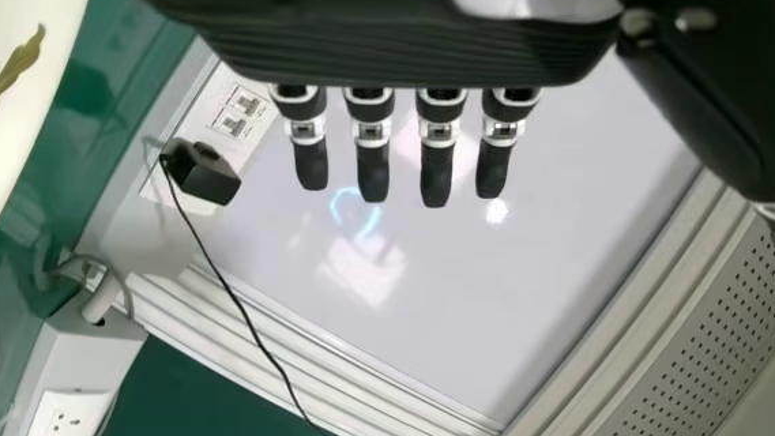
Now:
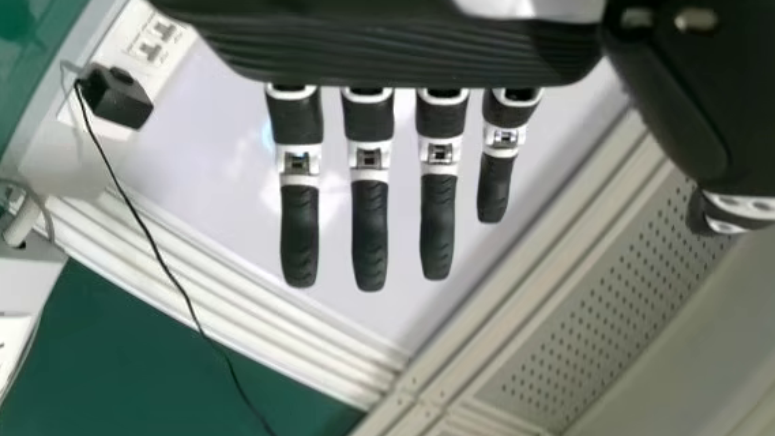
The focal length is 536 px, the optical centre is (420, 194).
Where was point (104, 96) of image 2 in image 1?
[191, 171]
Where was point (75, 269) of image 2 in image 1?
[156, 346]
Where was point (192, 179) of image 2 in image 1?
[277, 255]
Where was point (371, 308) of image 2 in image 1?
[461, 383]
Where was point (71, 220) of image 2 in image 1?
[152, 297]
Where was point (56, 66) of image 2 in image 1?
[138, 141]
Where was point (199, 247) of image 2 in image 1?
[285, 324]
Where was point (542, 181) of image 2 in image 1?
[629, 243]
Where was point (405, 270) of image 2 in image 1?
[495, 341]
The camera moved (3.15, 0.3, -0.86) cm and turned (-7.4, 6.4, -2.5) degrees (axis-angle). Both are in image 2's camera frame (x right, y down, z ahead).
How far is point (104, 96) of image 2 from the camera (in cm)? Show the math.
Match in image 1: (191, 171)
Lens distortion: too large to triangulate
Estimated depth: about 38.9 cm
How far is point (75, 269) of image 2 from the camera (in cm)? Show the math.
Match in image 1: (156, 346)
Lens distortion: too large to triangulate
Estimated depth: about 55.1 cm
